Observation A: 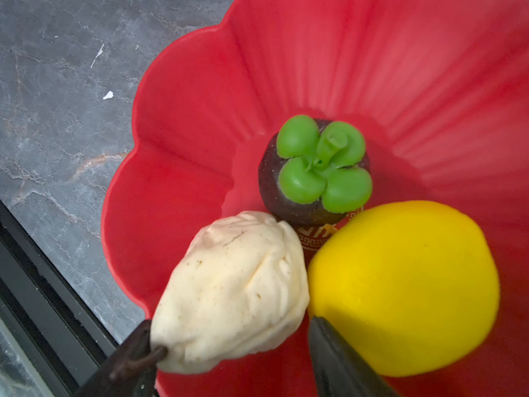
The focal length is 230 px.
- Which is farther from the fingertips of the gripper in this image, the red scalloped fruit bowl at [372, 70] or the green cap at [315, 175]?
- the red scalloped fruit bowl
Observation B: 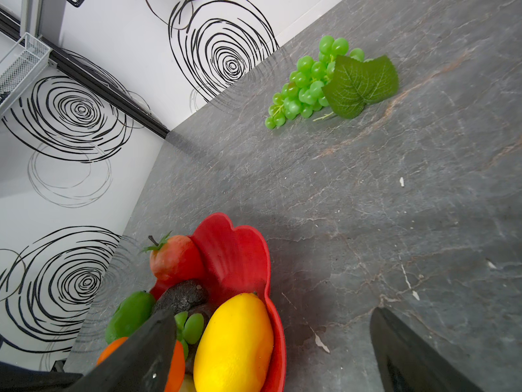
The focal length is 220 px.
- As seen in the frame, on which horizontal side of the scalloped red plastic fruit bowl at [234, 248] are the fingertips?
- right
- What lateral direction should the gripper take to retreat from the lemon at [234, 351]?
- right
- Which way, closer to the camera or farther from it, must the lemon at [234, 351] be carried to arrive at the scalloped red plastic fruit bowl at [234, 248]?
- farther
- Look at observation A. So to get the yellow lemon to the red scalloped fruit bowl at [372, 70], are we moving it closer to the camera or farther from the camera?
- farther
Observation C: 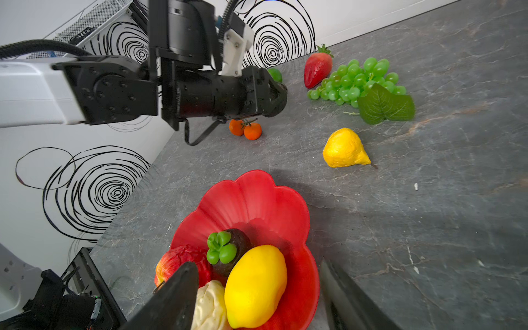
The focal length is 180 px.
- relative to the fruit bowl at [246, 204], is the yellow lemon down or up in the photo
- up
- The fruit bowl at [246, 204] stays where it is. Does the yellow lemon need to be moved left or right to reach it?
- left
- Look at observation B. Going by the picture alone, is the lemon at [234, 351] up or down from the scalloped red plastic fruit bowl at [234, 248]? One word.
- down
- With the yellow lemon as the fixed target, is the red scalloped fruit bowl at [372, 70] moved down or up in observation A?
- down
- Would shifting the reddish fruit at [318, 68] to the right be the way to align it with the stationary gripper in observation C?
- nope
